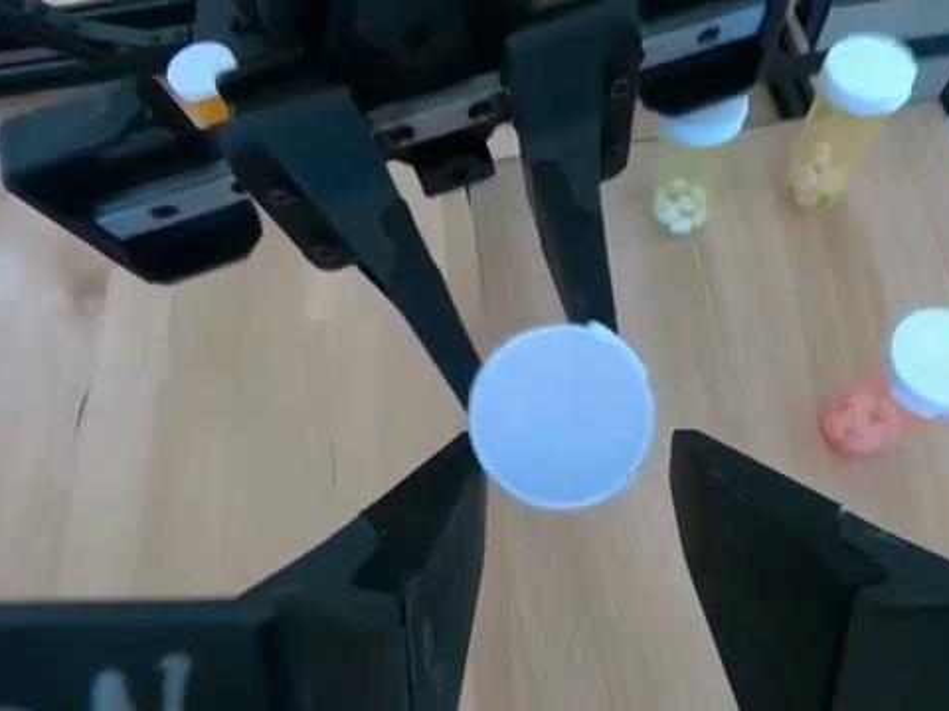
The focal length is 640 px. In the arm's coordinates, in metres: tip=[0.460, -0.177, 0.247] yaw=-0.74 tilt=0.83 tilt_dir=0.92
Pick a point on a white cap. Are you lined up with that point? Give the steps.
White cap: pixel (560, 407)
Spot straight below the gripper: (587, 463)
Error right in the picture ≈ -0.004 m
Error up in the picture ≈ -0.002 m
Picture right, in the arm's axes = (cos(yaw), sin(yaw)) = (cos(-0.74), sin(-0.74)) = (0.738, -0.674)
Picture up, in the arm's axes = (-sin(yaw), cos(yaw)) = (0.674, 0.738)
Move = error right × picture right + error up × picture up = -0.004 × (0.738, -0.674) + (-0.002) × (0.674, 0.738) = (-0.004, 0.001) m
Goal = tip + move = (0.460, -0.177) + (-0.004, 0.001) = (0.456, -0.176) m
Distance to move = √((-0.004)² + 0.001²) = 0.004 m
Lined up (within 0.02 m)? 0.004 < 0.02, so yes
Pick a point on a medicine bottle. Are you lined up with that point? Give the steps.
Medicine bottle: pixel (938, 378)
Spot straight below the gripper: (587, 463)
Error right in the picture ≈ 0.085 m
Error up in the picture ≈ 0.032 m
Picture right, in the arm's axes = (cos(yaw), sin(yaw)) = (cos(-0.74), sin(-0.74)) = (0.738, -0.674)
Picture up, in the arm's axes = (-sin(yaw), cos(yaw)) = (0.674, 0.738)
Move = error right × picture right + error up × picture up = 0.085 × (0.738, -0.674) + 0.032 × (0.674, 0.738) = (0.084, -0.034) m
Goal = tip + move = (0.460, -0.177) + (0.084, -0.034) = (0.544, -0.211) m
Distance to move = √(0.084² + (-0.034)²) = 0.091 m
Lined up (within 0.02 m)? 0.091 ≥ 0.02, so no
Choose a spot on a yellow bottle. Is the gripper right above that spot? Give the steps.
Yellow bottle: pixel (700, 131)
Spot straight below the gripper: (587, 463)
Error right in the picture ≈ 0.038 m
Error up in the picture ≈ 0.115 m
Picture right, in the arm's axes = (cos(yaw), sin(yaw)) = (cos(-0.74), sin(-0.74)) = (0.738, -0.674)
Picture up, in the arm's axes = (-sin(yaw), cos(yaw)) = (0.674, 0.738)
Move = error right × picture right + error up × picture up = 0.038 × (0.738, -0.674) + 0.115 × (0.674, 0.738) = (0.106, 0.059) m
Goal = tip + move = (0.460, -0.177) + (0.106, 0.059) = (0.566, -0.118) m
Distance to move = √(0.106² + 0.059²) = 0.121 m
Lined up (within 0.02 m)? 0.121 ≥ 0.02, so no
